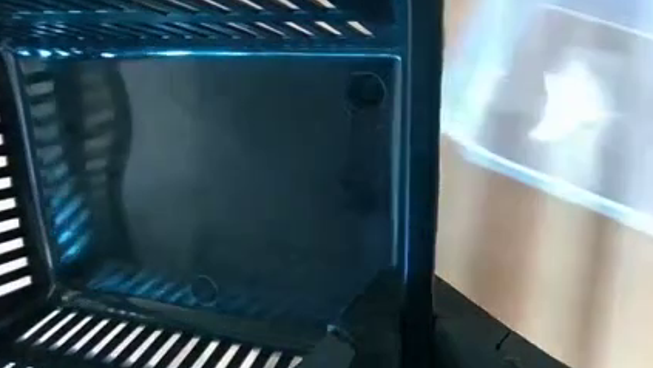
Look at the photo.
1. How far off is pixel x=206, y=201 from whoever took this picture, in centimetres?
22 cm.
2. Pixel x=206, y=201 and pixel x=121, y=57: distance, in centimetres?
7 cm.
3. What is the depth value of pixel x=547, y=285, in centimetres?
31 cm.
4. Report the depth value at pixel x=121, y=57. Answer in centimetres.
22 cm.
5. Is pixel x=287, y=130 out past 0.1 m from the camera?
Yes.
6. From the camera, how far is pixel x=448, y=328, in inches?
3 in.
